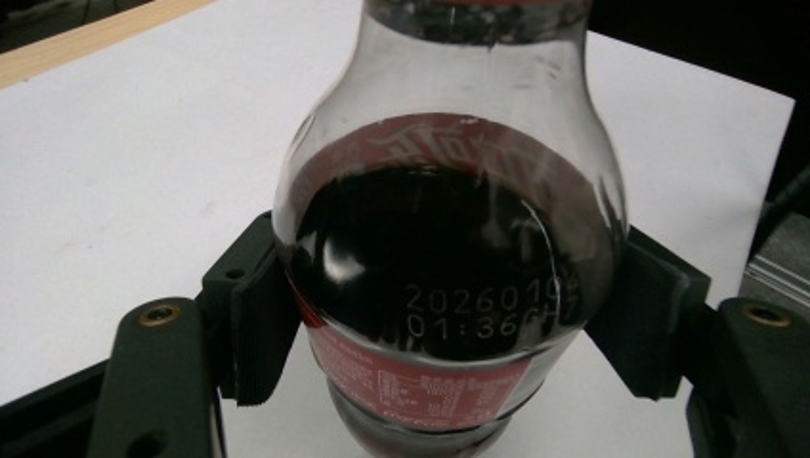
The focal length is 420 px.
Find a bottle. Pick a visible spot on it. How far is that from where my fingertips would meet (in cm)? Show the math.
Where the fingertips would meet: at (440, 256), depth ≈ 11.4 cm
Bottle: at (451, 222), depth ≈ 6.4 cm
Ahead = object depth − fingertip depth = 6.4 − 11.4 = -5.0 cm
Right of the fingertips ≈ -0.2 cm
Down from the fingertips ≈ -0.9 cm
Distance = √(ahead² + right² + down²) = √((-5.0)² + (-0.2)² + (-0.9)²) = 5.1 cm
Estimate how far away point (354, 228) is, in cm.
6.8
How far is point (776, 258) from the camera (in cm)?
105.3
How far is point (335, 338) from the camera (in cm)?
7.5
